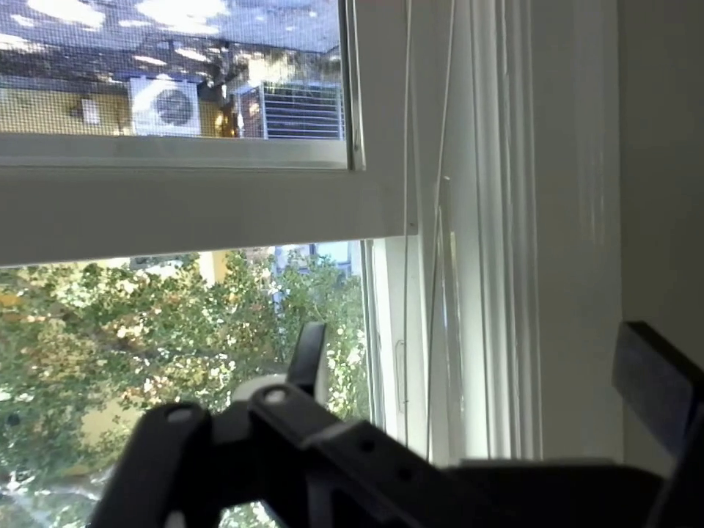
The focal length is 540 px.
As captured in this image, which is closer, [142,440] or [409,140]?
[142,440]

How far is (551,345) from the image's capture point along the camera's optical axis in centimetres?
33.1

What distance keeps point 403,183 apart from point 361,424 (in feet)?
0.81

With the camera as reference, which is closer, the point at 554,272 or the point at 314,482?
the point at 314,482

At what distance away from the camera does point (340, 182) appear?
1.005 ft

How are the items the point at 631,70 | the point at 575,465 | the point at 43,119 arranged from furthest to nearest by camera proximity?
the point at 631,70 → the point at 43,119 → the point at 575,465

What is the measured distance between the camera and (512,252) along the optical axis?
1.049 ft

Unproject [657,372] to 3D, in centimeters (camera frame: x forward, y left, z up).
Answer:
(13.3, -7.8, -2.8)

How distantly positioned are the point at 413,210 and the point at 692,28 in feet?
0.91

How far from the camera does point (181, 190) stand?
0.26 m

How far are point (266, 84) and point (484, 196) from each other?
0.14 meters

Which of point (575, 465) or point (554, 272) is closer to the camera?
point (575, 465)

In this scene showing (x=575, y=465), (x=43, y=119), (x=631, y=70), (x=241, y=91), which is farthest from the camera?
(x=631, y=70)

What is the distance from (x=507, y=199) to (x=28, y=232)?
9.64 inches

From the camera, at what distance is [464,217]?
332mm

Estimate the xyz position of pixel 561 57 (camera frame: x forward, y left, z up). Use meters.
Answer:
(0.324, -0.128, 0.126)

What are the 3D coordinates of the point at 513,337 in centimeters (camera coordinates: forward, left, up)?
(32.7, -10.0, -4.5)

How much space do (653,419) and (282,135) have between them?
0.798 feet

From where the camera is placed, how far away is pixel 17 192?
22.6 cm

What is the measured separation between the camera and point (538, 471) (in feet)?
0.30

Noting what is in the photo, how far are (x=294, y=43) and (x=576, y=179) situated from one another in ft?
0.63

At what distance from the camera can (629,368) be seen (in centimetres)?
14.9

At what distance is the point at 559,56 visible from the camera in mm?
323
